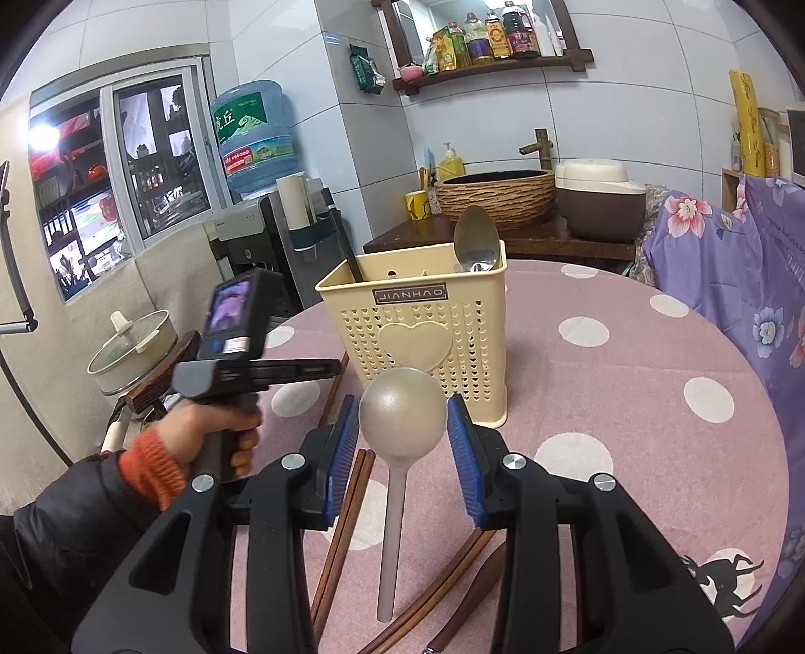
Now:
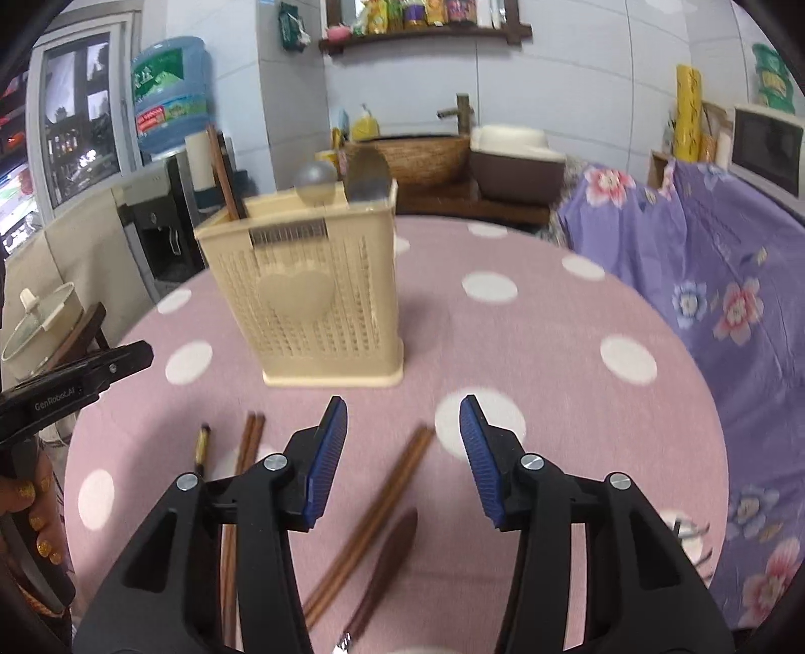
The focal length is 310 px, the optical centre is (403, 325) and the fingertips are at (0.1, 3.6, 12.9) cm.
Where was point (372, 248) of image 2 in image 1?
[487, 306]
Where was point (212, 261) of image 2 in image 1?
[334, 316]
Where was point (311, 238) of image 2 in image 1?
[432, 297]
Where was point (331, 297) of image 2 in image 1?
[447, 348]
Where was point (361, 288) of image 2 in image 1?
[476, 340]
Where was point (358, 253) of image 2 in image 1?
[474, 310]
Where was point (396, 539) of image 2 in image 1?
[490, 567]
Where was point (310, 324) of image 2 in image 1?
[426, 372]
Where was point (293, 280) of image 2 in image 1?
[412, 333]
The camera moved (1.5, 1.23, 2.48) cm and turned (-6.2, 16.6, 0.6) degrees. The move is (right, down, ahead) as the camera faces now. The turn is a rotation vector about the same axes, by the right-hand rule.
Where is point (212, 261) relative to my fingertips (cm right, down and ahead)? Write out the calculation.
Match in image 1: (334, 316)
Lens distortion: too large to triangulate
Depth ≈ 18.5 cm
Right of the camera ≈ -13.5 cm
Down from the camera ≈ -4.5 cm
From the fingertips = (right, down, depth) − fingertips = (-13.5, -4.5, 18.5) − (0.1, 3.6, 12.9) = (-13.6, -8.1, 5.6) cm
Between the fingers? no
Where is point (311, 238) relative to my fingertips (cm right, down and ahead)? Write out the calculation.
Match in image 1: (432, 297)
Lens distortion: too large to triangulate
Depth ≈ 17.7 cm
Right of the camera ≈ -5.6 cm
Down from the camera ≈ -5.3 cm
From the fingertips = (right, down, depth) − fingertips = (-5.6, -5.3, 17.7) − (0.1, 3.6, 12.9) = (-5.7, -8.9, 4.8) cm
Between the fingers? no
